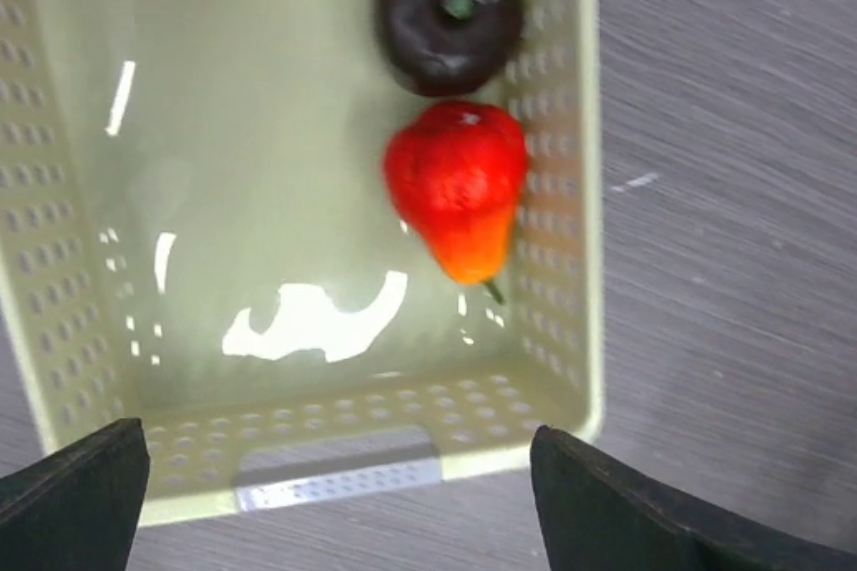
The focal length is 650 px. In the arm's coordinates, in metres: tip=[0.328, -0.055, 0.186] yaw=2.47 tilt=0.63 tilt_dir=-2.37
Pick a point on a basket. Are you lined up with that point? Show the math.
Basket: pixel (171, 126)
Spot straight below the gripper: (309, 305)
Offset right in the picture ≈ -0.060 m
Offset up in the picture ≈ 0.080 m
Picture right, in the arm's axes = (cos(yaw), sin(yaw)) = (cos(2.47), sin(2.47)) = (-0.783, 0.622)
Picture up, in the arm's axes = (-sin(yaw), cos(yaw)) = (-0.622, -0.783)
Move = offset right × picture right + offset up × picture up = -0.060 × (-0.783, 0.622) + 0.080 × (-0.622, -0.783) = (-0.003, -0.100) m
New position = tip + move = (0.328, -0.055) + (-0.003, -0.100) = (0.325, -0.155) m
Distance to move = √((-0.003)² + (-0.100)²) = 0.100 m
Lined up (within 0.02 m)? 0.100 ≥ 0.02, so no
